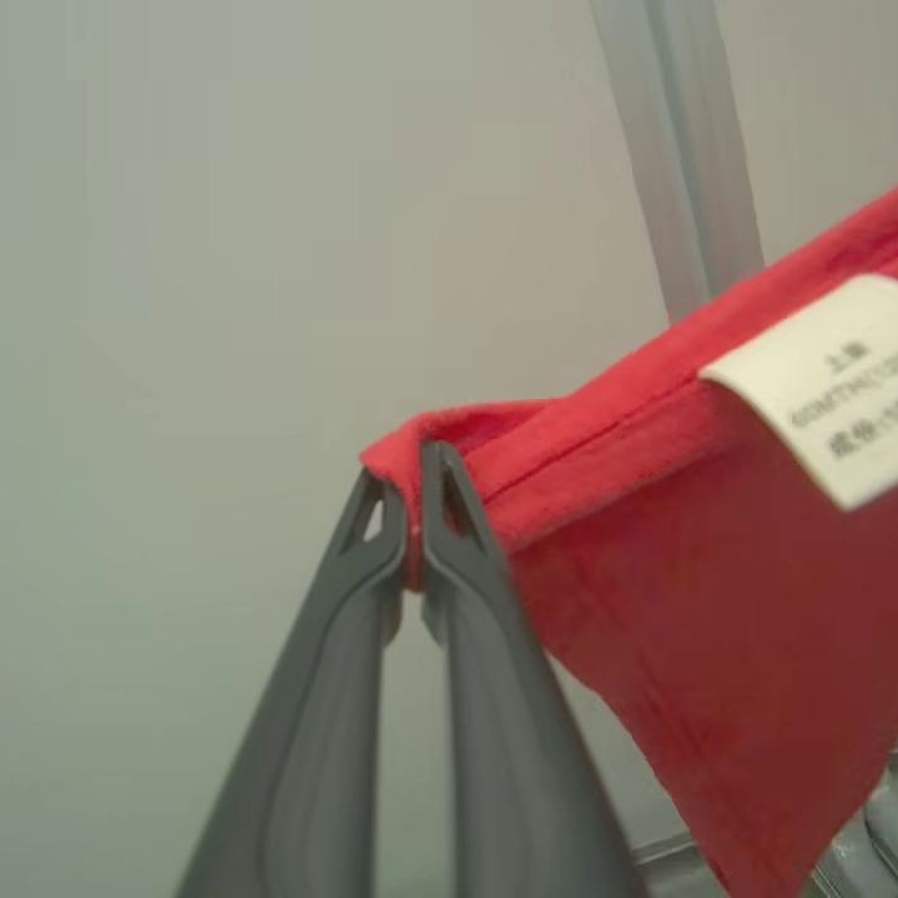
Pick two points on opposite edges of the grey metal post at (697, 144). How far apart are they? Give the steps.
Real span ≈ 6.8 cm
Endpoints: (631, 161), (741, 134)
Span in pixels = √((741 - 631)² + (161 - 134)²) = 113 px
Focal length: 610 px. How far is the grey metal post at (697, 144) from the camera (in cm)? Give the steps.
Distance from the camera = focal length × real span / span in pixels = 610 × 6.8 / 113 = 36.7 cm
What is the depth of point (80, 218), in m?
0.362
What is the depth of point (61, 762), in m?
0.451
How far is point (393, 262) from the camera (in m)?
0.370
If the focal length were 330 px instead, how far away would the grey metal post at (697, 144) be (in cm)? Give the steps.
Distance from the camera = focal length × real span / span in pixels = 330 × 6.8 / 113 = 19.9 cm
